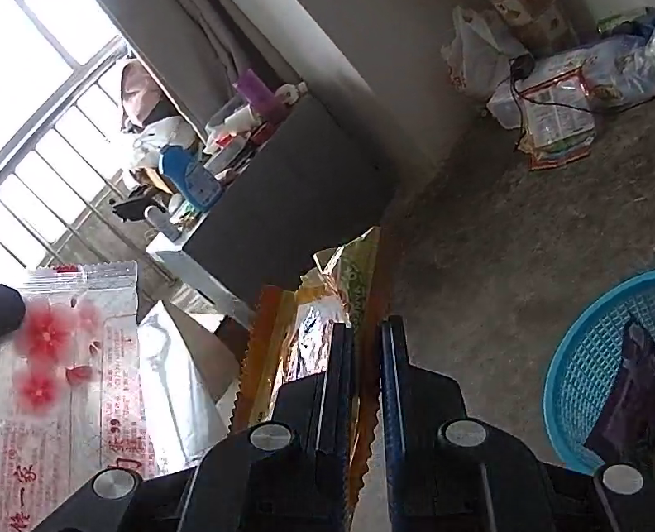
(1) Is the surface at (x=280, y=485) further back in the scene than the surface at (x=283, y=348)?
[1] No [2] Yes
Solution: [1]
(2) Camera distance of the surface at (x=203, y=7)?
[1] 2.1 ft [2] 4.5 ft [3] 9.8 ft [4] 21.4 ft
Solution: [2]
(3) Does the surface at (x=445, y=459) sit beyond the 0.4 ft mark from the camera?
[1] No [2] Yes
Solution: [1]
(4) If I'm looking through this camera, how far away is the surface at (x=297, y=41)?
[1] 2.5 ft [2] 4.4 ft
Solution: [2]
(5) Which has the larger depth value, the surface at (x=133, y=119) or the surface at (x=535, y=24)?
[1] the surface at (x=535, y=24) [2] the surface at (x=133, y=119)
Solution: [2]
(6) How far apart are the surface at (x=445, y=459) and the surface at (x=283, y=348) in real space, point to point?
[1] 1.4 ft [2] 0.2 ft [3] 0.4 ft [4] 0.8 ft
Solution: [2]
